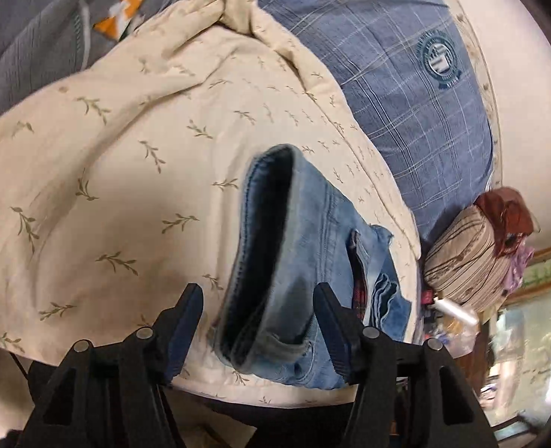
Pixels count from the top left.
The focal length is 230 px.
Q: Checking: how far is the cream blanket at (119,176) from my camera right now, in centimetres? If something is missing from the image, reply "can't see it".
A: 11.6 centimeters
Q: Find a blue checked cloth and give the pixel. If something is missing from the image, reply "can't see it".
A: (412,105)
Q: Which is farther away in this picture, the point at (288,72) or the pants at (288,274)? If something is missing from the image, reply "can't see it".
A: the point at (288,72)
